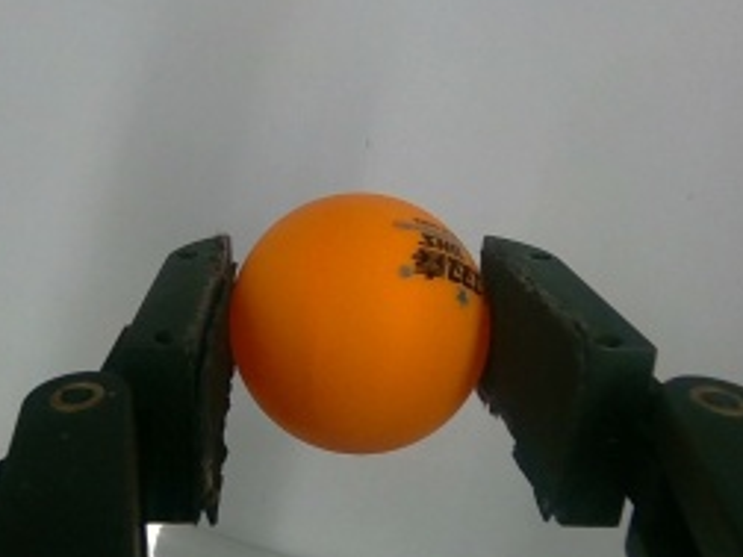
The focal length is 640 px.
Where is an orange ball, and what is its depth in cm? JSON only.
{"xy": [358, 307], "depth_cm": 7.6}
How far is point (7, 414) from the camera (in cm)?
29.5
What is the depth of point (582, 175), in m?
0.26
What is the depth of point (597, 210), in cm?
25.3
